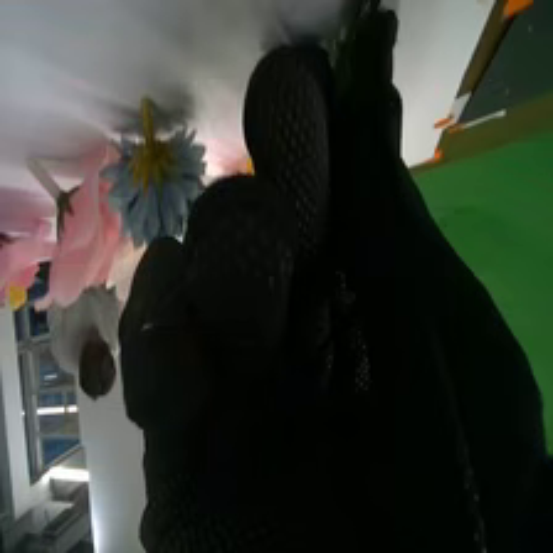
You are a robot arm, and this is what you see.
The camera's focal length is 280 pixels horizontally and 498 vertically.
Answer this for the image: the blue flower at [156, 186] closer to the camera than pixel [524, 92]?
Yes.
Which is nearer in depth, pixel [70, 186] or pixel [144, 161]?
Pixel [144, 161].
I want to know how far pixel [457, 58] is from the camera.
119 millimetres.
